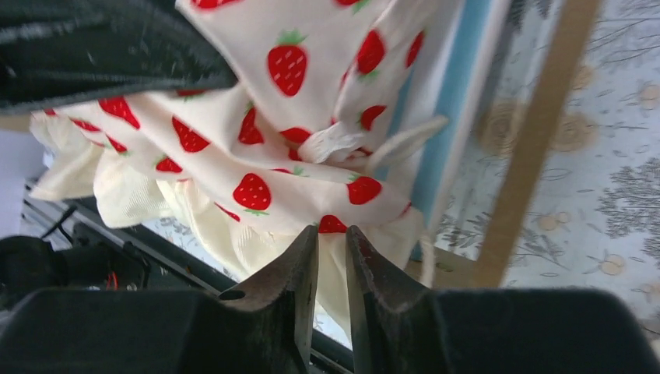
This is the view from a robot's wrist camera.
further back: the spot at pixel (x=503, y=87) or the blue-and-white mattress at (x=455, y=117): spot at pixel (x=503, y=87)
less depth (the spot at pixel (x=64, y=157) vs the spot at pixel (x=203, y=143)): spot at pixel (x=203, y=143)
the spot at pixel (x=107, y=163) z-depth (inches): 9.9
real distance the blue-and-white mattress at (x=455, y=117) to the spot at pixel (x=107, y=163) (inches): 9.8
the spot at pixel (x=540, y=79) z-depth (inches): 4.9
